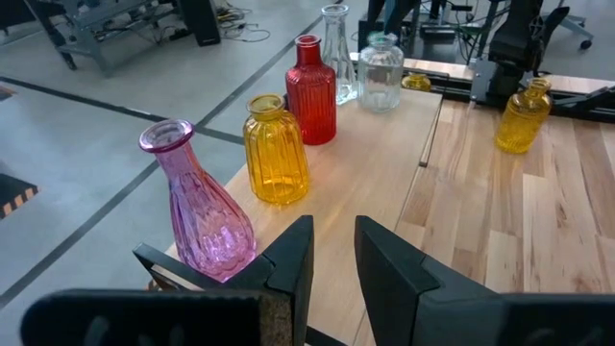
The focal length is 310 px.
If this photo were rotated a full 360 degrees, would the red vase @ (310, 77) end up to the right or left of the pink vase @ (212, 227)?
right
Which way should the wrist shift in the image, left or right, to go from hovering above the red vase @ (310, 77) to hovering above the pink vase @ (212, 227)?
left
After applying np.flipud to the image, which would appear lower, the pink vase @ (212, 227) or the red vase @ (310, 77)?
the red vase
